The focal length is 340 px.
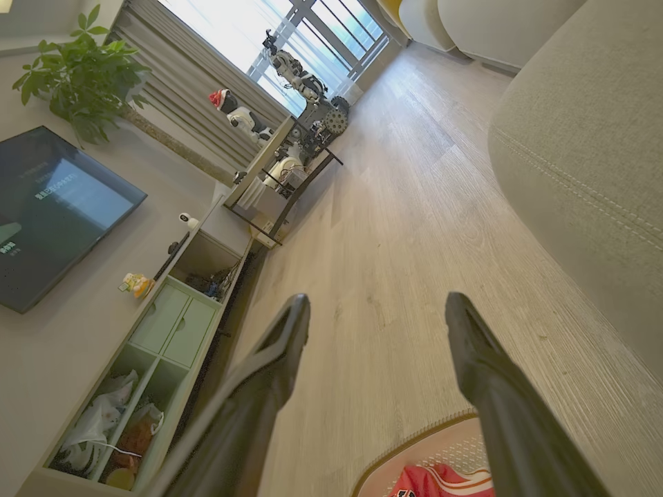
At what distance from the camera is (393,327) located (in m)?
0.906

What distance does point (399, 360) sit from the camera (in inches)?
31.98

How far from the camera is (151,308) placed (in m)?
1.733

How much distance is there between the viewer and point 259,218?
2468mm

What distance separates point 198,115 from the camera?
3.763m

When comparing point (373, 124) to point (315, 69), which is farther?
point (315, 69)

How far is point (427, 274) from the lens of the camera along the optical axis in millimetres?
914

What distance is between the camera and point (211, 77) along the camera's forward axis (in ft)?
11.813

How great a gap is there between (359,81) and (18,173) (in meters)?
2.796

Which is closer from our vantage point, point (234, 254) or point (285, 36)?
point (234, 254)

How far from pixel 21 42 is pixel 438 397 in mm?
4108

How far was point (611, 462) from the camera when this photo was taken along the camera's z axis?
1.256 ft

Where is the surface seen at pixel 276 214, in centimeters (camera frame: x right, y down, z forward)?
(-38.1, -23.8, 252.1)

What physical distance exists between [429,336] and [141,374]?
1412 millimetres

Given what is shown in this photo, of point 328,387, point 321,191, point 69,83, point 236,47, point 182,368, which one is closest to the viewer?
point 328,387

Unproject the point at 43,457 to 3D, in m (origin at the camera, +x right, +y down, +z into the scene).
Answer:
(-0.970, 0.708, 1.243)

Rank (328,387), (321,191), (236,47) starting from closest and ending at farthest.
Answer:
(328,387) → (321,191) → (236,47)

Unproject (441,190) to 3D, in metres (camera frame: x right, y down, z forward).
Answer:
(0.369, -0.194, 1.119)

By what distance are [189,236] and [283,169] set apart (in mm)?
1132

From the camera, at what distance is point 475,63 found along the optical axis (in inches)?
59.38

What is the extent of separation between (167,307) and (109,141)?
6.387 ft

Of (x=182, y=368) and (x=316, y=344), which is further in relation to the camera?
(x=182, y=368)

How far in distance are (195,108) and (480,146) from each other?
3441 millimetres
